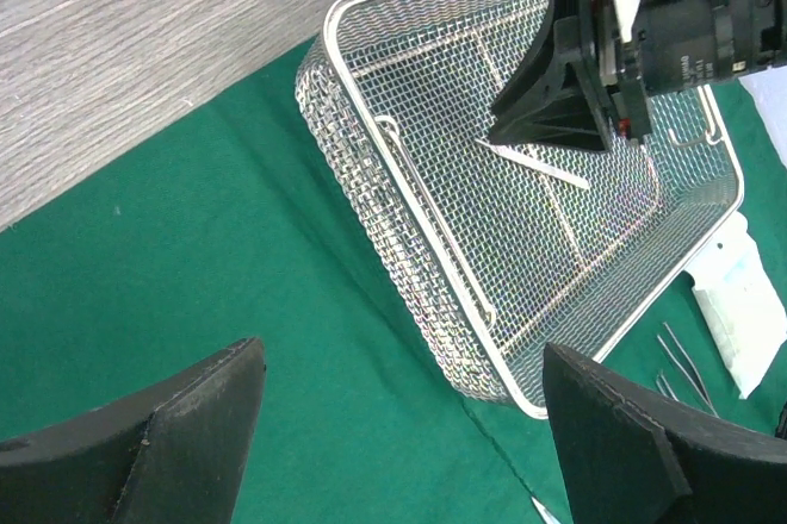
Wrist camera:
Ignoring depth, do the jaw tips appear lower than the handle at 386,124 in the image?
Yes.

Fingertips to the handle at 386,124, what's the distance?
15.0 cm.

